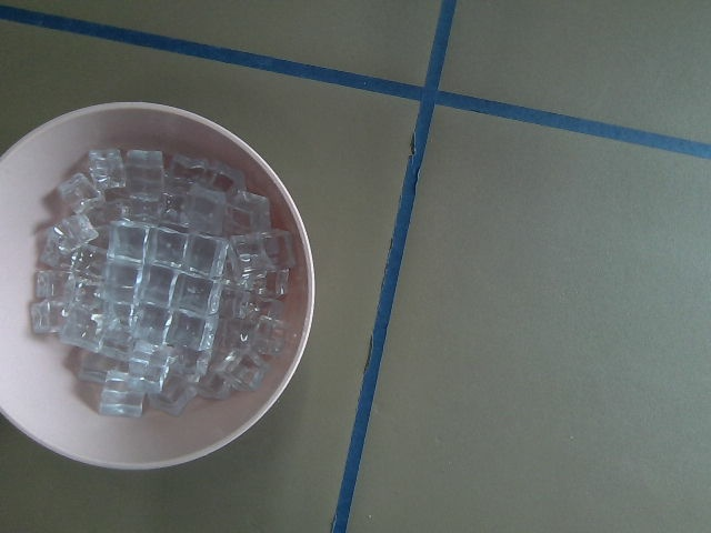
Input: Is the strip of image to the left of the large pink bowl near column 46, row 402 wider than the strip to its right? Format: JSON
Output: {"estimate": "no"}
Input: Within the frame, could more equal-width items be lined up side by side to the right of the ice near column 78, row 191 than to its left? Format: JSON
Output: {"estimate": "yes"}
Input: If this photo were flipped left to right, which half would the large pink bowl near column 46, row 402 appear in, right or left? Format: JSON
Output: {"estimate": "right"}
